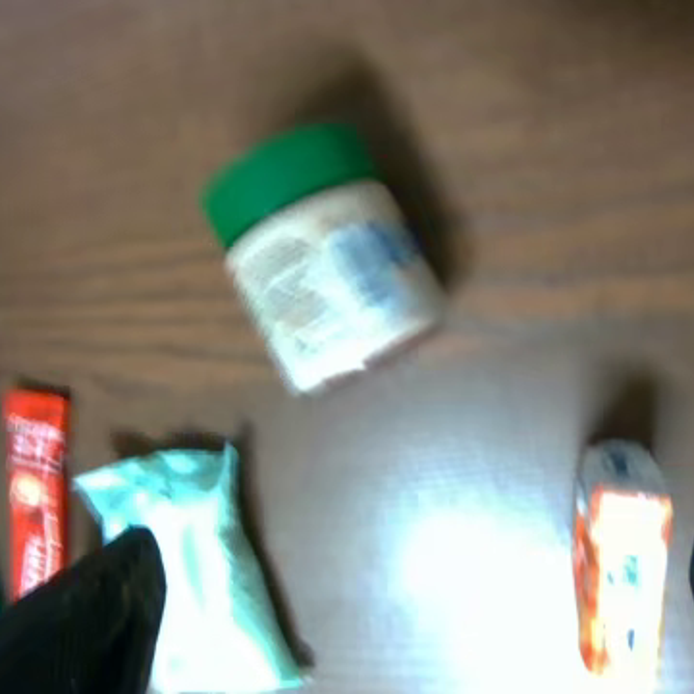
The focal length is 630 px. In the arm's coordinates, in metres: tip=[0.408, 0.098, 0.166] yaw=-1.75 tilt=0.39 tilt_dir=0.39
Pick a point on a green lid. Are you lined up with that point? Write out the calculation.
Green lid: at (313, 157)
Going straight down, the gripper lands at: (505, 385)
Offset right in the image ≈ -0.061 m
Offset up in the image ≈ 0.086 m
Image right, in the arm's axes = (cos(yaw), sin(yaw)) = (cos(-1.75), sin(-1.75)) = (-0.178, -0.984)
Image up, in the arm's axes = (-sin(yaw), cos(yaw)) = (0.984, -0.178)
Move = offset right × image right + offset up × image up = -0.061 × (-0.178, -0.984) + 0.086 × (0.984, -0.178) = (0.095, 0.045) m
Target = tip + move = (0.408, 0.098) + (0.095, 0.045) = (0.503, 0.143) m
Distance to move = √(0.095² + 0.045²) = 0.105 m
Lined up (within 0.02 m)? 0.105 ≥ 0.02, so no
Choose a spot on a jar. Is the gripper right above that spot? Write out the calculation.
Jar: at (330, 272)
Going straight down, the gripper lands at: (505, 385)
Offset right in the image ≈ -0.053 m
Offset up in the image ≈ 0.047 m
Image right, in the arm's axes = (cos(yaw), sin(yaw)) = (cos(-1.75), sin(-1.75)) = (-0.178, -0.984)
Image up, in the arm's axes = (-sin(yaw), cos(yaw)) = (0.984, -0.178)
Move = offset right × image right + offset up × image up = -0.053 × (-0.178, -0.984) + 0.047 × (0.984, -0.178) = (0.056, 0.044) m
Target = tip + move = (0.408, 0.098) + (0.056, 0.044) = (0.464, 0.142) m
Distance to move = √(0.056² + 0.044²) = 0.071 m
Lined up (within 0.02 m)? 0.071 ≥ 0.02, so no
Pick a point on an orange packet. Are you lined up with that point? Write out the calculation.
Orange packet: at (35, 407)
Going straight down, the gripper lands at: (505, 385)
Offset right in the image ≈ -0.233 m
Offset up in the image ≈ -0.019 m
Image right, in the arm's axes = (cos(yaw), sin(yaw)) = (cos(-1.75), sin(-1.75)) = (-0.178, -0.984)
Image up, in the arm's axes = (-sin(yaw), cos(yaw)) = (0.984, -0.178)
Move = offset right × image right + offset up × image up = -0.233 × (-0.178, -0.984) + (-0.019) × (0.984, -0.178) = (0.023, 0.233) m
Target = tip + move = (0.408, 0.098) + (0.023, 0.233) = (0.431, 0.331) m
Distance to move = √(0.023² + 0.233²) = 0.234 m
Lined up (within 0.02 m)? 0.234 ≥ 0.02, so no
